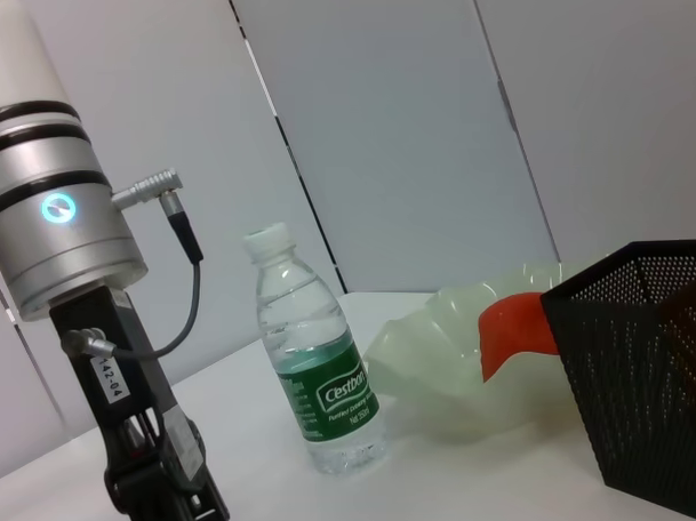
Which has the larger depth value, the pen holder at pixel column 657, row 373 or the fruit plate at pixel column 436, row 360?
the fruit plate

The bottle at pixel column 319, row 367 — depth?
0.465 metres

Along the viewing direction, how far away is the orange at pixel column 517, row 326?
0.458 metres

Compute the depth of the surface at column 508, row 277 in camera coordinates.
0.605 metres

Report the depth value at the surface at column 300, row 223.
0.980 metres

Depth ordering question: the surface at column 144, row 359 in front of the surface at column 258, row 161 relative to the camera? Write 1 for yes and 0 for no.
1

